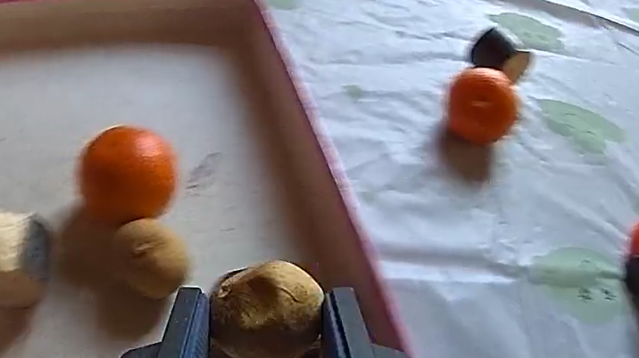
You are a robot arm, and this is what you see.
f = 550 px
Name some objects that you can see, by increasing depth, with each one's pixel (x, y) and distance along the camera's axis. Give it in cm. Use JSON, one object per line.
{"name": "orange fruit", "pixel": [126, 174], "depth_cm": 19.1}
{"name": "orange fruit", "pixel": [483, 107], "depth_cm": 26.4}
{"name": "yam piece", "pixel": [493, 49], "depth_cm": 30.2}

